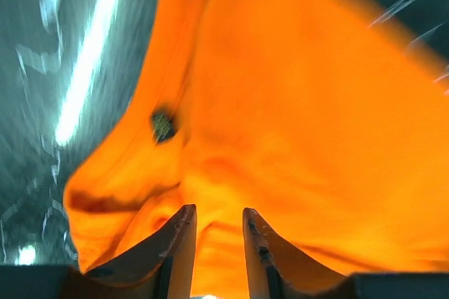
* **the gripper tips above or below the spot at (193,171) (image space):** below
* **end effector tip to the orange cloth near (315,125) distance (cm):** 7
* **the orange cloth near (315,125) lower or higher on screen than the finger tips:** higher
